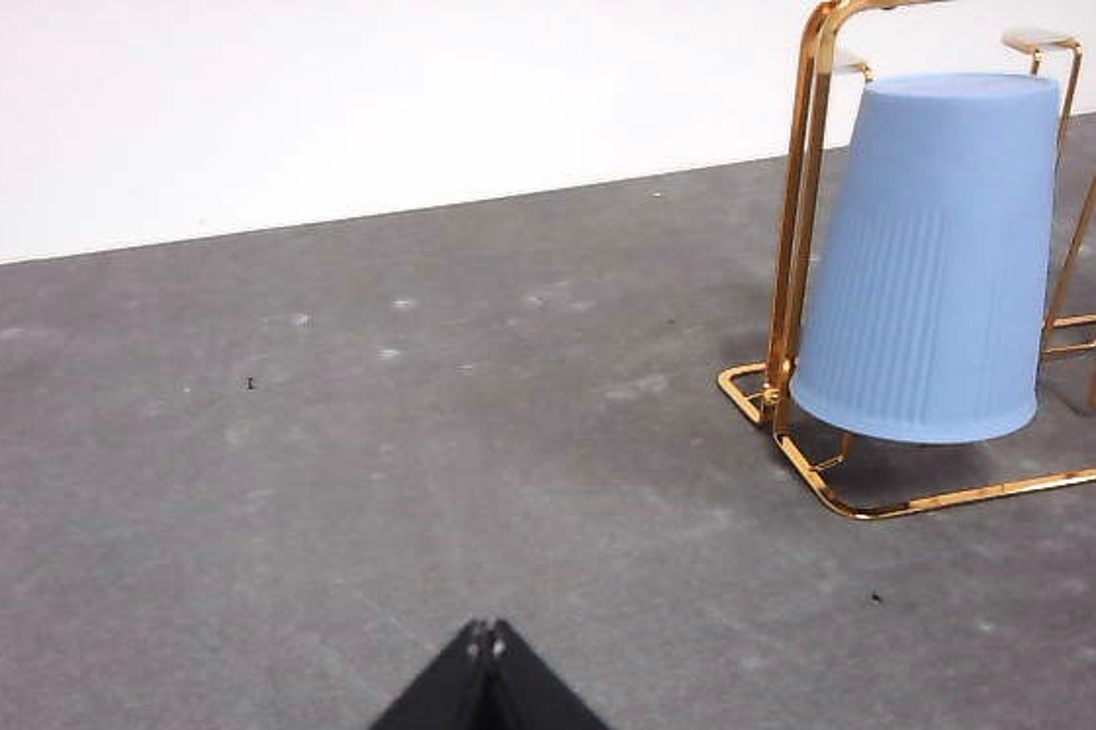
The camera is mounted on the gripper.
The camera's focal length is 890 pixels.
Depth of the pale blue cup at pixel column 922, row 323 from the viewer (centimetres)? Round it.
around 29 centimetres
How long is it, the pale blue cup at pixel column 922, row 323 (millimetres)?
around 116 millimetres
